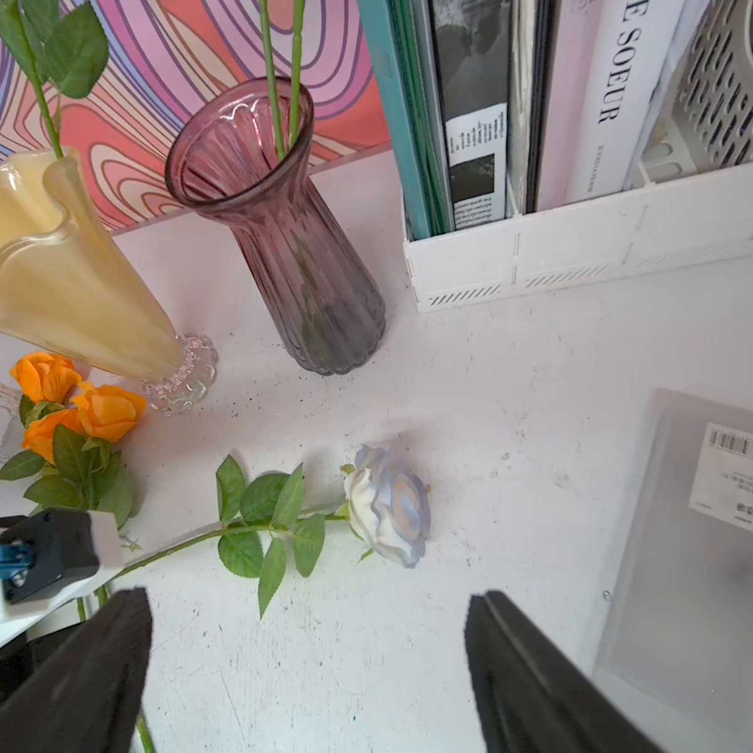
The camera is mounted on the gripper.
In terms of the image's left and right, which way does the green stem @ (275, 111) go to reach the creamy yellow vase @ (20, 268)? left
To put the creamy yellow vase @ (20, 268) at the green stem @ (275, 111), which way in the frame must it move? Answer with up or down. up
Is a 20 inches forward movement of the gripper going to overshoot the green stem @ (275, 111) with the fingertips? yep
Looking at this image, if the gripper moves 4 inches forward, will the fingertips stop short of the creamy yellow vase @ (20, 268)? yep
